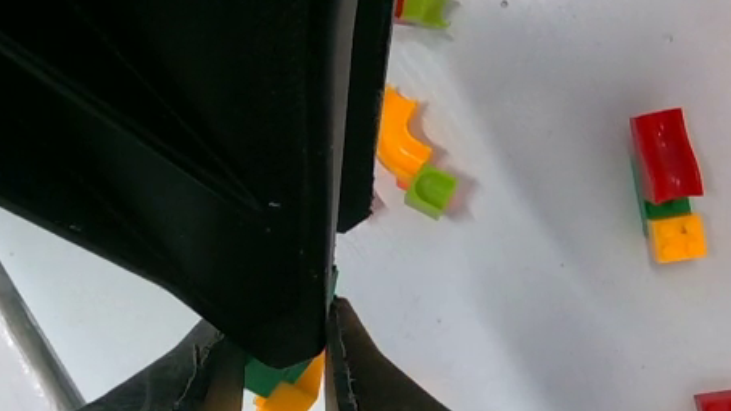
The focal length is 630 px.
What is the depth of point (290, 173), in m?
0.09
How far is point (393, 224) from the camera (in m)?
0.28
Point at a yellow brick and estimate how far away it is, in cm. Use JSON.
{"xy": [675, 239], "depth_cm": 23.0}
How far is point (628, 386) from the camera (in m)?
0.26
